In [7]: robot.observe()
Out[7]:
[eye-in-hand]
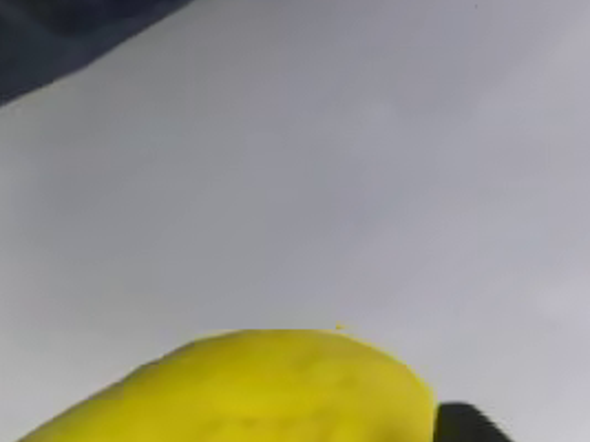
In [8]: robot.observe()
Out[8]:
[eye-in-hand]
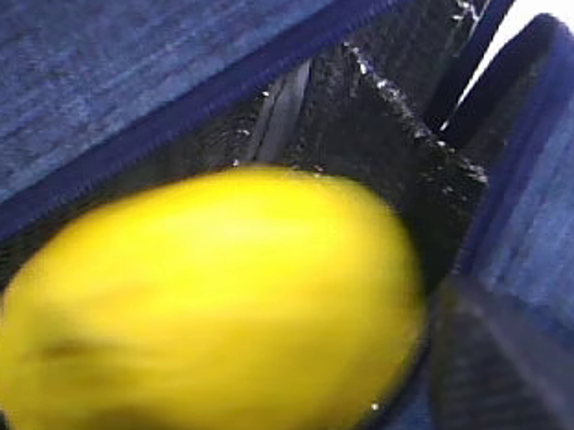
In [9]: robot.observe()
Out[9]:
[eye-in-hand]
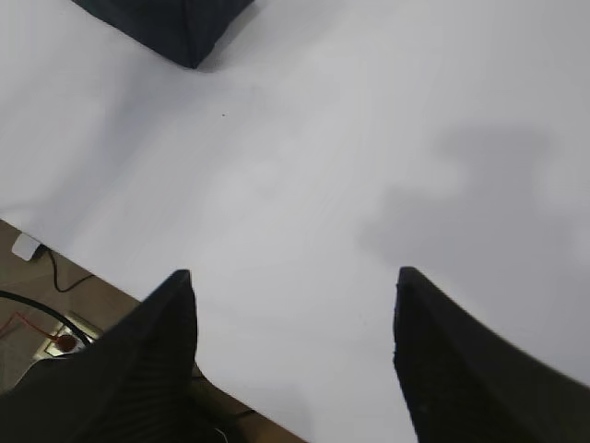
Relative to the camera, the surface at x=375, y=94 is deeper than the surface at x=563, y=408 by 39 centimetres.
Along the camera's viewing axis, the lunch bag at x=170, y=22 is 42 centimetres out.
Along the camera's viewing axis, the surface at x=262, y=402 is 34 centimetres out.
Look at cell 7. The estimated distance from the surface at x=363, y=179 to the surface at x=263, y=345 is 9 centimetres.
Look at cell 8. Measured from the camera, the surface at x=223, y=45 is 13 centimetres away.
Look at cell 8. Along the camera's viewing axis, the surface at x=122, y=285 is 12 centimetres out.
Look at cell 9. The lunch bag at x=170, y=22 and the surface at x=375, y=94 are 21 centimetres apart.
